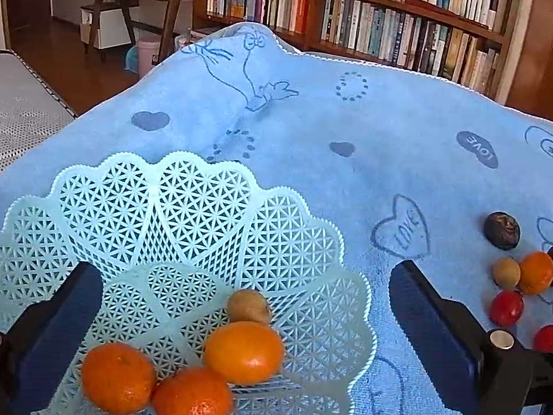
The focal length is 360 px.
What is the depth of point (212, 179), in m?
0.260
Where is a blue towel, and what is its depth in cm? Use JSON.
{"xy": [407, 160], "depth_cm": 37.8}
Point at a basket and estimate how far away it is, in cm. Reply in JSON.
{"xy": [180, 231], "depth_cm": 25.5}
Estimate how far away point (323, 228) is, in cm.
22.5
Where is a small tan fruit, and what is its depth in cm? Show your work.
Location: (245, 305)
Opposite edges: (226, 305), (269, 307)
Apparent span = √((269 − 226)² + (307 − 305)²) = 43 px
Real span ≈ 2.6 cm
Depth = focal length × real span / apparent span = 360 × 2.6 / 43 = 21.8 cm
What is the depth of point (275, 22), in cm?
165.7
